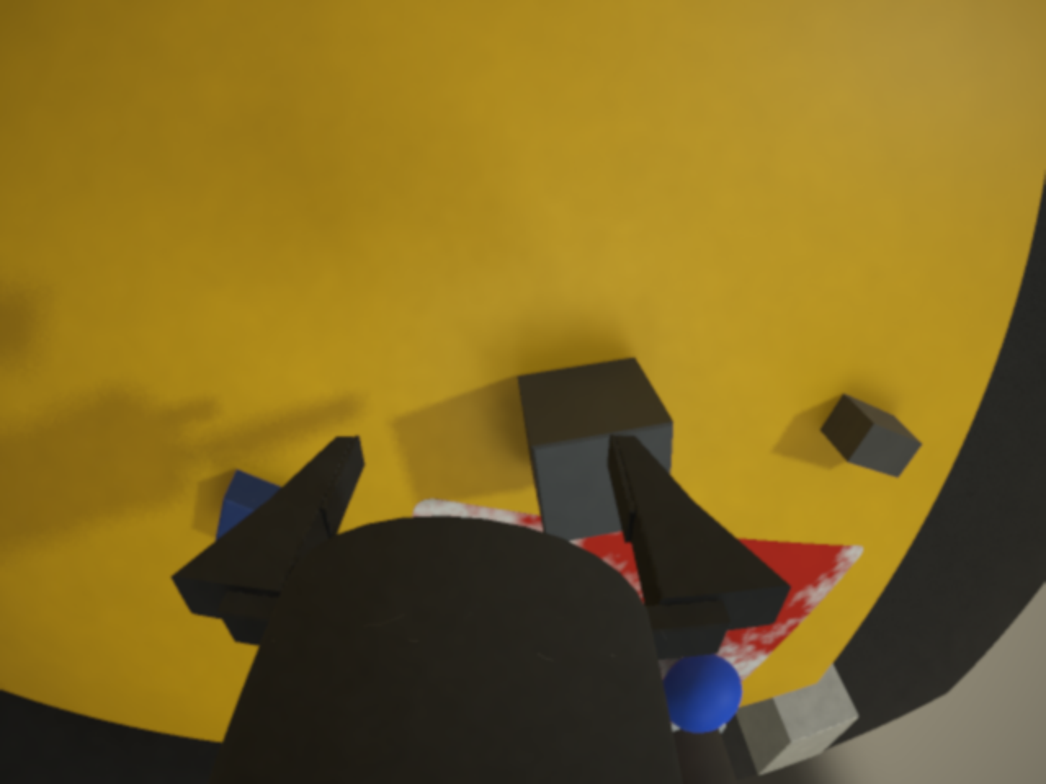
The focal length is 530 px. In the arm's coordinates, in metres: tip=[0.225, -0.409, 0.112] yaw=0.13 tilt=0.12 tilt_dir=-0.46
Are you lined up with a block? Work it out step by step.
Block: pixel (870, 436)
Where the gripper would land: (475, 333)
Offset right in the image ≈ 0.171 m
Offset up in the image ≈ -0.045 m
Image right, in the arm's axes = (cos(yaw), sin(yaw)) = (cos(0.13), sin(0.13)) = (0.992, 0.130)
Image up, in the arm's axes = (-sin(yaw), cos(yaw)) = (-0.130, 0.992)
Move = offset right * image right + offset up * image up = 0.171 * (0.992, 0.130) + (-0.045) * (-0.130, 0.992) = (0.175, -0.022) m
Goal = tip + move = (0.225, -0.409) + (0.175, -0.022) = (0.400, -0.431) m
Distance to move = sqrt(0.175^2 + (-0.022)^2) = 0.176 m
Lined up (within 0.02 m)? 0.176 >= 0.02, so no
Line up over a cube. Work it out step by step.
Cube: pixel (581, 440)
Where the gripper would land: (475, 333)
Offset right in the image ≈ 0.030 m
Offset up in the image ≈ -0.017 m
Image right, in the arm's axes = (cos(yaw), sin(yaw)) = (cos(0.13), sin(0.13)) = (0.992, 0.130)
Image up, in the arm's axes = (-sin(yaw), cos(yaw)) = (-0.130, 0.992)
Move = offset right * image right + offset up * image up = 0.030 * (0.992, 0.130) + (-0.017) * (-0.130, 0.992) = (0.032, -0.013) m
Goal = tip + move = (0.225, -0.409) + (0.032, -0.013) = (0.257, -0.422) m
Distance to move = sqrt(0.032^2 + (-0.013)^2) = 0.035 m
Lined up before moving (within 0.02 m)? 0.035 >= 0.02, so no
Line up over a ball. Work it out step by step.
Ball: pixel (701, 693)
Where the gripper would land: (475, 333)
Offset right in the image ≈ 0.124 m
Offset up in the image ≈ -0.231 m
Image right, in the arm's axes = (cos(yaw), sin(yaw)) = (cos(0.13), sin(0.13)) = (0.992, 0.130)
Image up, in the arm's axes = (-sin(yaw), cos(yaw)) = (-0.130, 0.992)
Move = offset right * image right + offset up * image up = 0.124 * (0.992, 0.130) + (-0.231) * (-0.130, 0.992) = (0.153, -0.213) m
Goal = tip + move = (0.225, -0.409) + (0.153, -0.213) = (0.378, -0.622) m
Distance to move = sqrt(0.153^2 + (-0.213)^2) = 0.262 m
Lined up before moving (within 0.02 m)? 0.262 >= 0.02, so no
